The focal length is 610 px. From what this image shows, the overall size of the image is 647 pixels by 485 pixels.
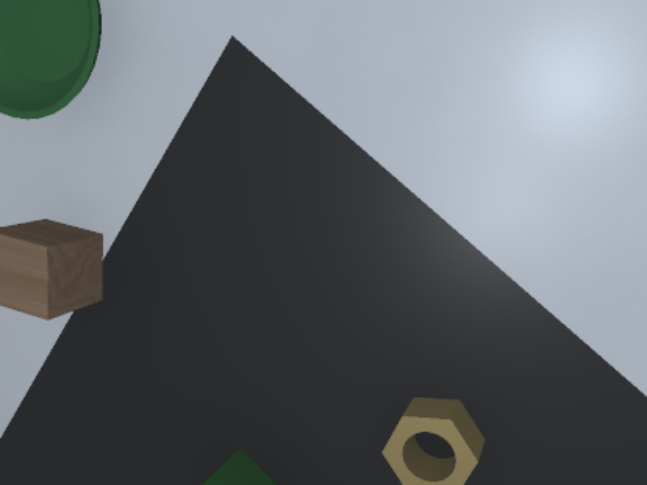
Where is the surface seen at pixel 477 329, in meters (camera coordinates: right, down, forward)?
(0.058, 0.032, 0.220)

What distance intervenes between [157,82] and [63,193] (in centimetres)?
7.1

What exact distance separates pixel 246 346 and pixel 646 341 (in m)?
0.16

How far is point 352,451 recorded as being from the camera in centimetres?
25.2

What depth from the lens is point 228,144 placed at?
247 mm

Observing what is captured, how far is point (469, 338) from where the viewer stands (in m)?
0.22

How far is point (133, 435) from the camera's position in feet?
0.98

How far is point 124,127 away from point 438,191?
0.443 ft

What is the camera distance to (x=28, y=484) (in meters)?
0.34

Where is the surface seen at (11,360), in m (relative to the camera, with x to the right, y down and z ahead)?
(-0.154, 0.060, 0.320)

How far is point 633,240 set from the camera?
0.19 metres

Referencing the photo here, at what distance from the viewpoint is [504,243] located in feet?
0.69

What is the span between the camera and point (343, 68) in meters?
0.22
